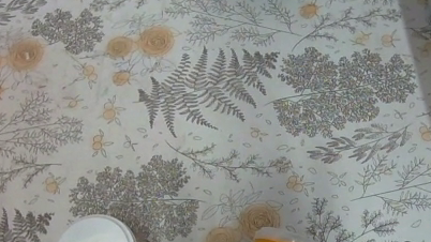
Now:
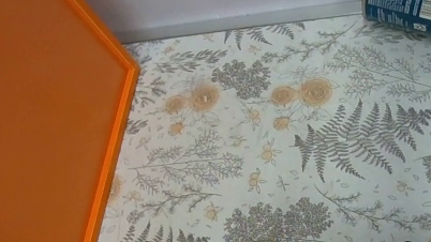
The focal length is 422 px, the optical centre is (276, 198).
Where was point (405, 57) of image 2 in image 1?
[246, 0]
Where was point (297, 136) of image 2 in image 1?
[141, 90]
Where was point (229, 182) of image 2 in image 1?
[69, 149]
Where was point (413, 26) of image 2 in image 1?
out of view
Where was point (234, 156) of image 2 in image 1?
[71, 119]
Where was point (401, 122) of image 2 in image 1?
[248, 67]
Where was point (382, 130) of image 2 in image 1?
[230, 76]
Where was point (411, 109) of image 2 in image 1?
[257, 53]
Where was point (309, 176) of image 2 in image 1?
[159, 132]
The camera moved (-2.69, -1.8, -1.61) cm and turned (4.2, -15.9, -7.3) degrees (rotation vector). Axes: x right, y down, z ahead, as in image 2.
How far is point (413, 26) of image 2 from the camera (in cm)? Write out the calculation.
Same point in image 1: out of view, so can't triangulate
Depth by eye ≈ 46.7 cm
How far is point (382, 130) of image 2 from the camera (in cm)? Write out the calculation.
Same point in image 1: (230, 76)
Lens distortion: small
With the camera's turn undone = (230, 76) rotated by (-4.2, 15.9, 7.3) degrees = (361, 110)
Disparity in x = 361 - 382 = -21 px
Pixels from centre = 361 - 276 = 85 px
Depth = (focal length * move right - pixels from centre * move ahead) / disparity = (422 * (-2.69) - 85 * (-1.61)) / (-21) = (-1135.18 - (-136.85)) / (-21) = -998.33 / (-21) = 47.5 cm
